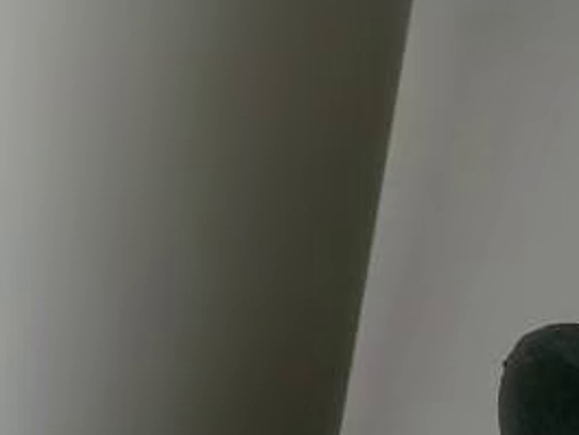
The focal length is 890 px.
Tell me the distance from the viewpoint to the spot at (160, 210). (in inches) 2.3
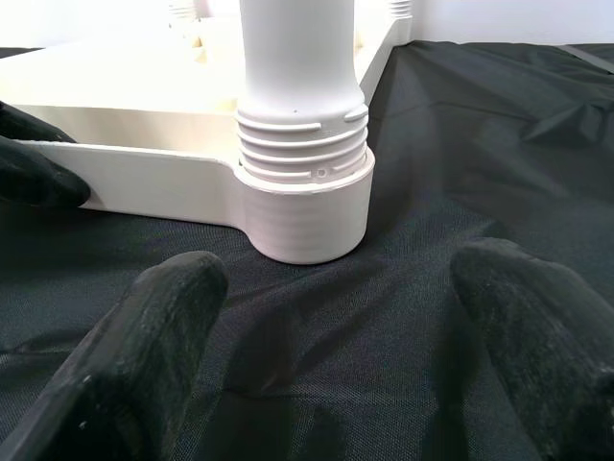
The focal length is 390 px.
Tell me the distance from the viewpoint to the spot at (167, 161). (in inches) 6.8
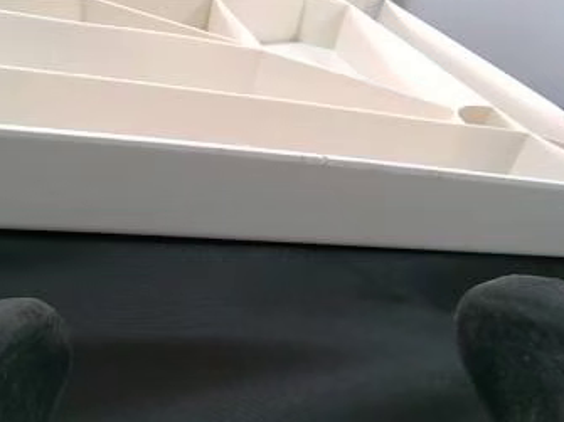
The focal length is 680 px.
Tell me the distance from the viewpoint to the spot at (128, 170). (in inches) 6.7
